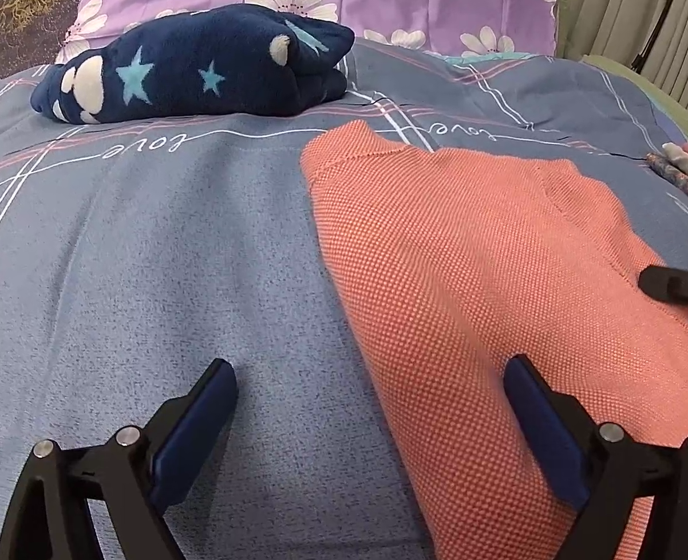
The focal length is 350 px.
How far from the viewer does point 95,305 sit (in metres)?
0.122

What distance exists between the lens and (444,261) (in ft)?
0.406

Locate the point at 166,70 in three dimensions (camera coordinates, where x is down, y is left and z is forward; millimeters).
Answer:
(-172, 153, 231)

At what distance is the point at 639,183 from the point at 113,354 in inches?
17.10

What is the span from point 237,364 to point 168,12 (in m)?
0.907

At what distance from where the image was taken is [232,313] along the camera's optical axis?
5.10 inches

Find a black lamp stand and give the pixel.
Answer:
(669,0)

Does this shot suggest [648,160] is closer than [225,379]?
No

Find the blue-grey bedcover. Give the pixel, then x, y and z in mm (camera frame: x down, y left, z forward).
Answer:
(148, 264), at (-6, 86, 138)

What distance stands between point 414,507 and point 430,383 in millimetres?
41

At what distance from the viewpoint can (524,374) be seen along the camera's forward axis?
0.303 ft

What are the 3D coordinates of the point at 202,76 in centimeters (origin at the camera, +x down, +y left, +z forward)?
(-15.6, 11.4, 22.7)

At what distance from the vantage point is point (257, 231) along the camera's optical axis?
0.158m

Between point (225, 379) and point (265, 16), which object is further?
point (265, 16)

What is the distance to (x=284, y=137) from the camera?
0.223 meters

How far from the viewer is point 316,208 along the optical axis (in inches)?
5.72

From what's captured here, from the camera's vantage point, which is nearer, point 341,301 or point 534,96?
point 341,301

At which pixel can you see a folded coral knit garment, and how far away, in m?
(491, 264), 0.131 m

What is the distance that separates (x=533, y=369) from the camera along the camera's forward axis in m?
0.093

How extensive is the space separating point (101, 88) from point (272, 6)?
0.620m
